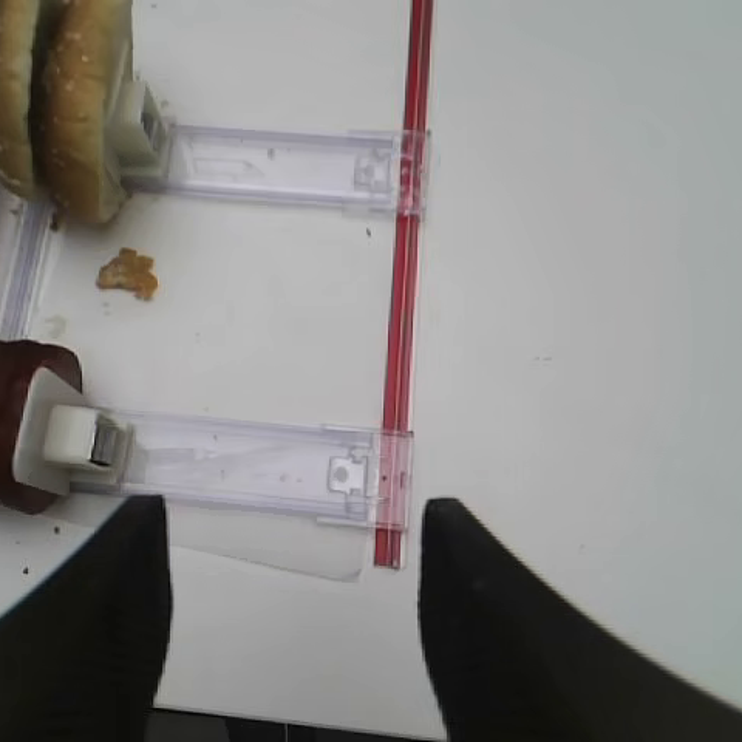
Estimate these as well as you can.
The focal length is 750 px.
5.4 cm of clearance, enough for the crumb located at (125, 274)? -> Yes.
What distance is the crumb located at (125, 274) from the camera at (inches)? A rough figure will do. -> Approximately 13 in.
